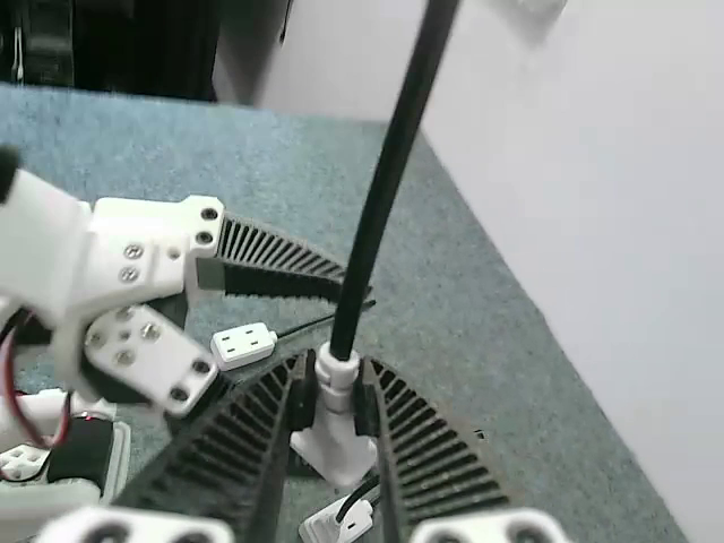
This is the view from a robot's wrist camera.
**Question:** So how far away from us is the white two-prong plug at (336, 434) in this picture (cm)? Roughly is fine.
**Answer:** Close to 13 cm.

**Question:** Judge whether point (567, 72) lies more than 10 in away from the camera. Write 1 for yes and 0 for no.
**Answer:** 1

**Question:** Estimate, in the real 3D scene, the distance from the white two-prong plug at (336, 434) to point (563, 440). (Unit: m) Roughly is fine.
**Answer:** Looks like 0.47 m.

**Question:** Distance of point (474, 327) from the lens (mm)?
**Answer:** About 588 mm from the camera.

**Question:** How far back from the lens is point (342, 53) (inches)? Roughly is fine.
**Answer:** I'd estimate 42 in.

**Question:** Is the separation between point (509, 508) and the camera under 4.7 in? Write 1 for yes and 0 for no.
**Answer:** 1

